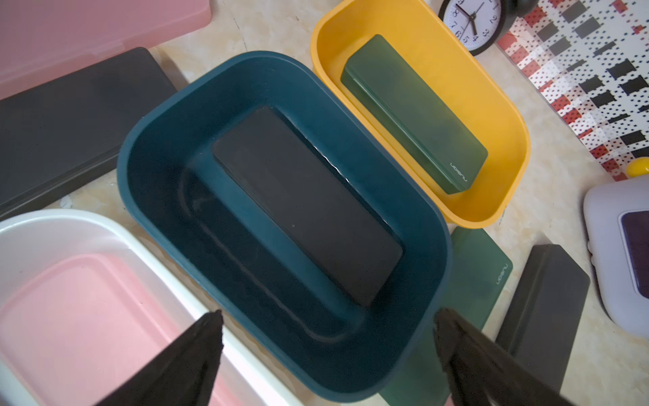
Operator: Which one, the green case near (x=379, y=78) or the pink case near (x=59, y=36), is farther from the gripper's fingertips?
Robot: the pink case
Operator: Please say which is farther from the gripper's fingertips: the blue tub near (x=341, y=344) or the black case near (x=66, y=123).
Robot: the black case
